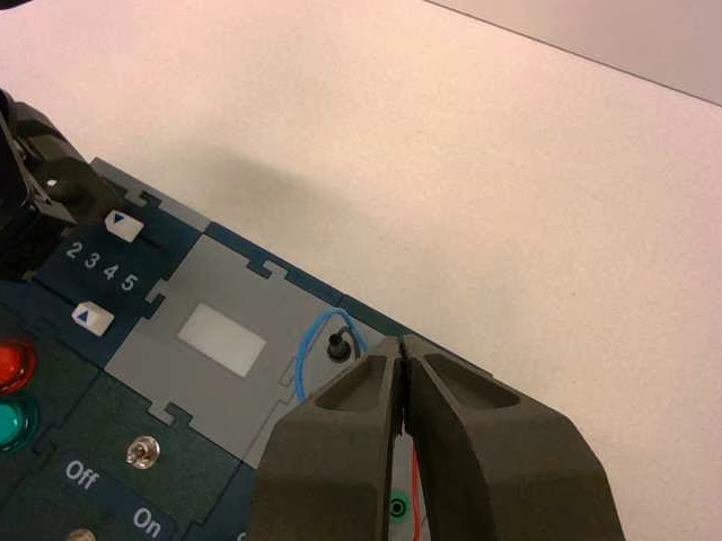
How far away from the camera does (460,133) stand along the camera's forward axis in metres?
0.426

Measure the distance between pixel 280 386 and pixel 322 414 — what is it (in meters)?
0.194

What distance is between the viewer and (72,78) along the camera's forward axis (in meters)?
0.462

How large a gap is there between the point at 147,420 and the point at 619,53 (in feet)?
1.612

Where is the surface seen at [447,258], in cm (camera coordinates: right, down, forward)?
(7.0, -1.0, 38.6)

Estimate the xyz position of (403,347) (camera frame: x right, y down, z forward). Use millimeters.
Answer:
(12, 21, 130)

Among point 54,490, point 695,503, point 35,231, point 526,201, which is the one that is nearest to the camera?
point 35,231

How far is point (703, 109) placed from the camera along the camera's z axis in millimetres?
427

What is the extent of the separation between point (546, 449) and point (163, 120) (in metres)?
0.455

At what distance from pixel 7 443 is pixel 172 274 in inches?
4.88

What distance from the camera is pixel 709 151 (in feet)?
1.354

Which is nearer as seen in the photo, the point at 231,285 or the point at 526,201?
the point at 231,285

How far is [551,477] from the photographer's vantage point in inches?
2.72

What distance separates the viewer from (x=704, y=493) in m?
0.322

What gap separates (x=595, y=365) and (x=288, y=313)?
0.764 ft

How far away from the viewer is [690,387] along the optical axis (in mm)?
346

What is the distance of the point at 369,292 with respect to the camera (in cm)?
37.8

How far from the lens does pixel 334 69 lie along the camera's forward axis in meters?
0.455

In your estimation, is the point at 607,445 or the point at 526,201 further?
the point at 526,201

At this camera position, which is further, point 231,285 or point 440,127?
point 440,127

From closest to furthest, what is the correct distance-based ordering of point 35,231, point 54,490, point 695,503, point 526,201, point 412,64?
1. point 35,231
2. point 54,490
3. point 695,503
4. point 526,201
5. point 412,64

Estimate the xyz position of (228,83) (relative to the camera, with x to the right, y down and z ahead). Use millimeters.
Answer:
(-124, -176, 453)

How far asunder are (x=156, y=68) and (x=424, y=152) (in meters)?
0.272
